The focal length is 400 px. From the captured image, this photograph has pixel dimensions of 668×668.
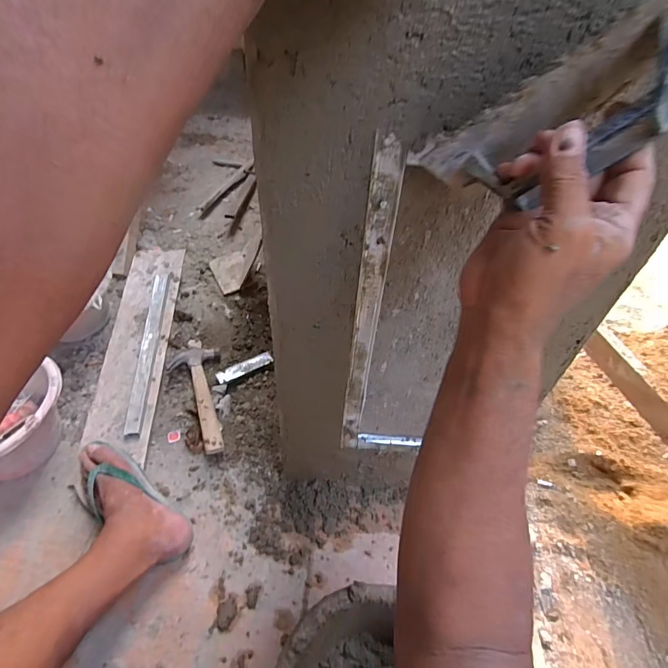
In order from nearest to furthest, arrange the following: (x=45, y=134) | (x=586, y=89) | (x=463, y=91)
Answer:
(x=45, y=134), (x=586, y=89), (x=463, y=91)

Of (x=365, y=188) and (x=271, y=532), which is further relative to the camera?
(x=271, y=532)

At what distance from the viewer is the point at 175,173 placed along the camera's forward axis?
1579 mm

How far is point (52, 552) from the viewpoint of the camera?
0.70 metres

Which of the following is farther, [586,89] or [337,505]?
[337,505]

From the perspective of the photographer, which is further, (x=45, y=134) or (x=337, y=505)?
(x=337, y=505)

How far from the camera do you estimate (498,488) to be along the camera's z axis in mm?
273

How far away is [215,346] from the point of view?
963 mm

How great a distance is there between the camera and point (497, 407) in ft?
0.88

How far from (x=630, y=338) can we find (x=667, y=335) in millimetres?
83

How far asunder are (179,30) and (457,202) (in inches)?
12.66

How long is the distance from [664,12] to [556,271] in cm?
15.6

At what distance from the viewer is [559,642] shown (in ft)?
2.25

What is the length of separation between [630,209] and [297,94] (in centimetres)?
25.6

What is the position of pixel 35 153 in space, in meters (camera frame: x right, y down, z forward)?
(-0.081, -0.049, 0.107)

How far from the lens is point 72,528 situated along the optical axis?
0.72m

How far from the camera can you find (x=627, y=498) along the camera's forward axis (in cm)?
83.1

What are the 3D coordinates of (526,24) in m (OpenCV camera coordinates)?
(0.140, -0.225, 0.289)

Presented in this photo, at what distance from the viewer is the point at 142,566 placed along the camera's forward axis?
0.62 m

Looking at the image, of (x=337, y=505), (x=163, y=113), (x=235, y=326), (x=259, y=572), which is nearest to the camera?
(x=163, y=113)

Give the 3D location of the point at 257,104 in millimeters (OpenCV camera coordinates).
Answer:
(-63, -190, 330)

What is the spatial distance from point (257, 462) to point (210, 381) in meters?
0.23

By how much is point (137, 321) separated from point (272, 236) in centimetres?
68.8
